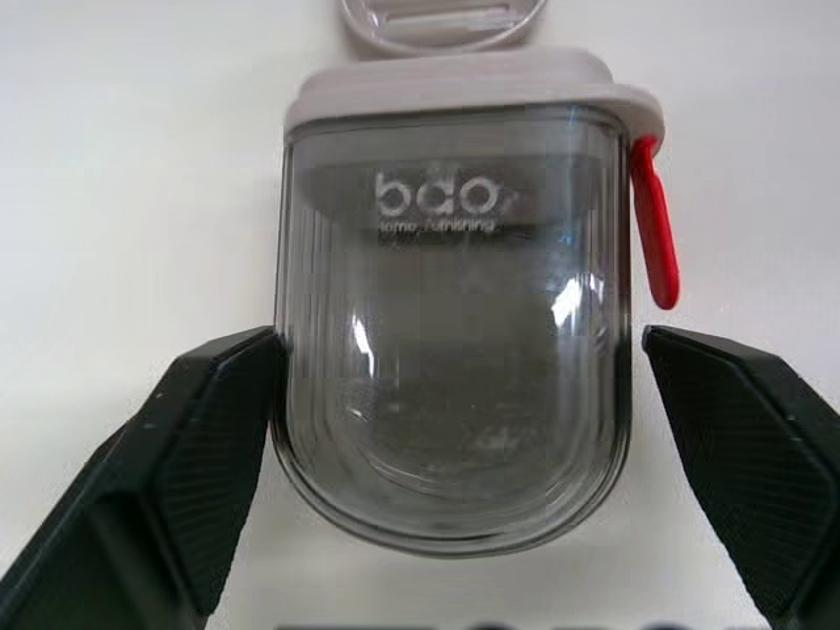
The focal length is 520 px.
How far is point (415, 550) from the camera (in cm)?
8.8
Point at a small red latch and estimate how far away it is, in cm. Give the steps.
Position in the image: (651, 204)
Edge pixels: (640, 139), (668, 308)
Size in pixels = sqrt((668 - 640)^2 + (308 - 139)^2) = 171 px
Physical size: about 3.3 cm
Depth = focal length * physical size / size in pixels = 520 * 3.3 / 171 = 10.0 cm
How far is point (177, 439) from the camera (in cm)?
6.1
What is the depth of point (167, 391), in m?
0.07
